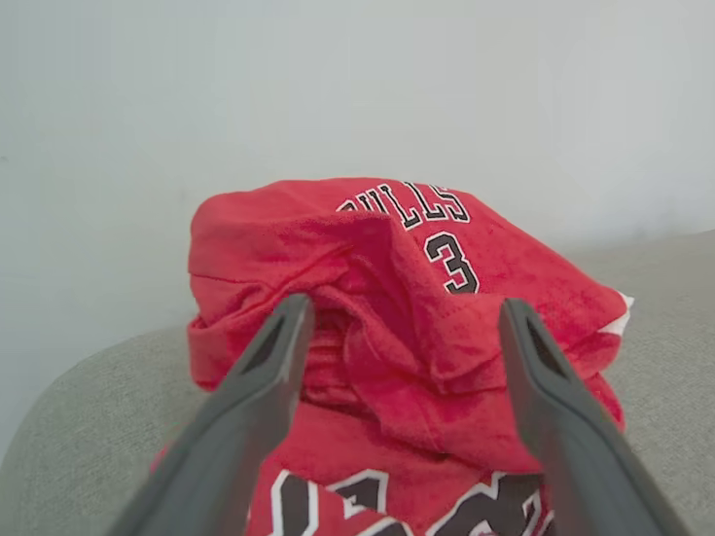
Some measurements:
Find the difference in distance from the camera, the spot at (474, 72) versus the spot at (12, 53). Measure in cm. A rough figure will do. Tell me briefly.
14 centimetres.
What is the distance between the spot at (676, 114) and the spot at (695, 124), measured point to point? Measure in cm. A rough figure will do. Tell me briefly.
It's about 6 centimetres.
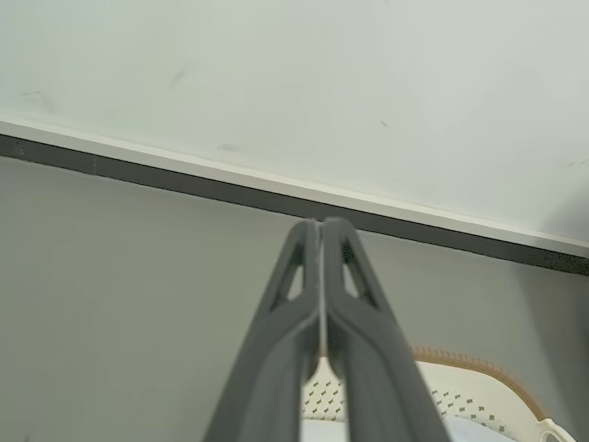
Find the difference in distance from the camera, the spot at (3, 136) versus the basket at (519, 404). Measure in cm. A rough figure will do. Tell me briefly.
22 centimetres.
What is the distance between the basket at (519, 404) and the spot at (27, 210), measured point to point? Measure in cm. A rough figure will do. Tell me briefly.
It's about 64 centimetres.
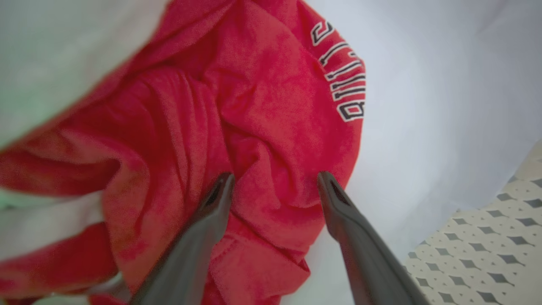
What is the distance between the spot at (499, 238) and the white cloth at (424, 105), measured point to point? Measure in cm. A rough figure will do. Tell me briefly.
It's about 9 centimetres.
